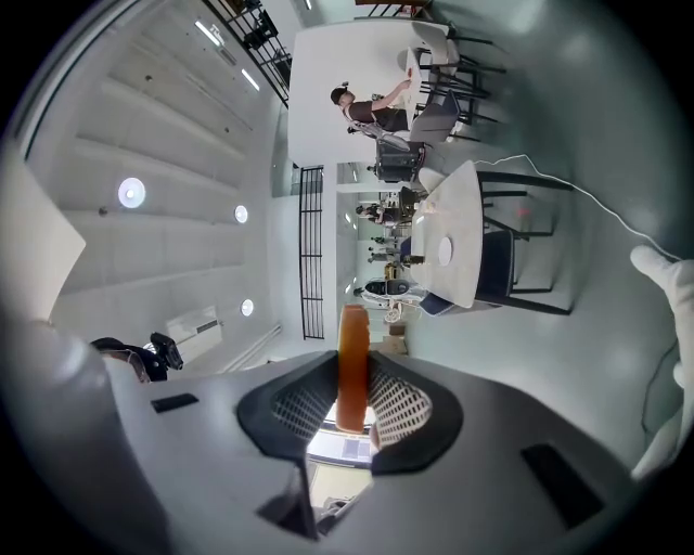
Q: Which of the two, point 312,330 or the bread at 352,364, is further from the camera?
(A) the bread at 352,364 (B) point 312,330
A: (B) point 312,330
Q: What distance separates point 309,151 from the camera?
(A) 3.80 meters (B) 2.14 meters
A: (A) 3.80 meters
Q: Guess how far point 281,379 is from the lens.
(A) 0.13 meters (B) 0.04 meters (C) 0.09 meters (D) 0.06 meters
A: (D) 0.06 meters
Q: At what distance from the camera does point 343,243 appear?
(A) 1.52 meters (B) 5.73 meters (C) 2.95 meters (D) 0.79 meters
A: (B) 5.73 meters
Q: How much further from the lens than point 431,326 is point 213,283?
(A) 0.56 meters (B) 0.84 meters (C) 0.37 meters
A: (B) 0.84 meters
Q: what depth is point 251,133 at
(A) 11.62 meters (B) 7.21 meters (C) 4.47 meters (D) 18.72 meters
A: (C) 4.47 meters
Q: Let me check the distance from the bread at 352,364 to point 343,243.
(A) 1.68 meters (B) 5.74 meters (C) 3.11 meters (D) 10.62 meters
A: (B) 5.74 meters
